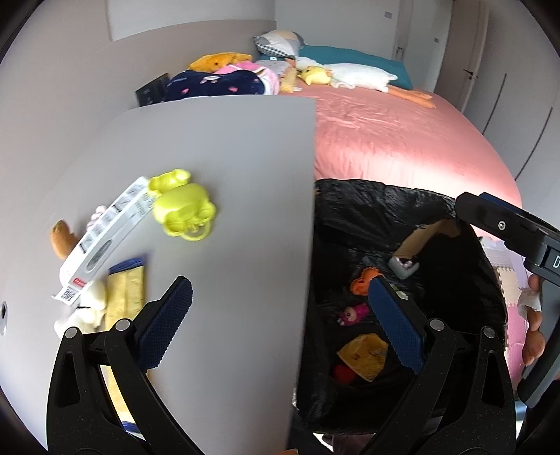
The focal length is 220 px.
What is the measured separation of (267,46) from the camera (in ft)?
4.236

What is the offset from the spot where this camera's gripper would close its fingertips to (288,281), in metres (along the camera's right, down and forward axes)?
(0.005, 0.010, 0.032)

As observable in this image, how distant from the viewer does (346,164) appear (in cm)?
81.2

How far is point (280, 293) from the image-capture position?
0.513 feet

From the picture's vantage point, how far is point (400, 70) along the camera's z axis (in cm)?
132.1

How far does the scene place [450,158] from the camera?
78.7 centimetres

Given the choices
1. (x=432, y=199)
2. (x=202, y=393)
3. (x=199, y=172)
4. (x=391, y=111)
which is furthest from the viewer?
(x=391, y=111)

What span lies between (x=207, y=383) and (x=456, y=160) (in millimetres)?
1209

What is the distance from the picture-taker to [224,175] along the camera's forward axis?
0.768 ft

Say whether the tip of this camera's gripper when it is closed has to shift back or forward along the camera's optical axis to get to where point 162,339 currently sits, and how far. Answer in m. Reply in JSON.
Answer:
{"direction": "back", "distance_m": 0.061}

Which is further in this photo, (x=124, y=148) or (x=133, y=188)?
(x=124, y=148)

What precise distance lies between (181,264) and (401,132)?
3.588 feet

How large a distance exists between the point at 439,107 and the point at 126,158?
1.991m

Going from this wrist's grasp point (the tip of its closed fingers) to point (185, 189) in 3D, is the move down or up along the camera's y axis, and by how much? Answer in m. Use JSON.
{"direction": "up", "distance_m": 0.065}

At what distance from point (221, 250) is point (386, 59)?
2.193 metres

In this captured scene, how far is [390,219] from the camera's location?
0.385 meters

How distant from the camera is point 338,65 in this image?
1.223m

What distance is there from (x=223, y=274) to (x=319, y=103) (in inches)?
43.77

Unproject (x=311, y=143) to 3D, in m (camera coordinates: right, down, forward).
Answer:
(0.039, -0.106, 0.276)

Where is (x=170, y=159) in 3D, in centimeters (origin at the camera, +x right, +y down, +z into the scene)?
(-15.3, -8.7, 25.7)

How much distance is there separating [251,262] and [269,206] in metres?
0.061

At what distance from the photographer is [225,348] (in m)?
0.130

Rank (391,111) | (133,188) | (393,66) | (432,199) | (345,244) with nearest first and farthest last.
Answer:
(133,188) → (432,199) → (345,244) → (391,111) → (393,66)

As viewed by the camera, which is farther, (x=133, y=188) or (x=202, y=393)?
(x=133, y=188)

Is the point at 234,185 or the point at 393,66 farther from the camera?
the point at 393,66

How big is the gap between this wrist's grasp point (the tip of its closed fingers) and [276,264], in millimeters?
41

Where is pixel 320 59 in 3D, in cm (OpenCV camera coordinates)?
(30.4, -129.7, 133.5)
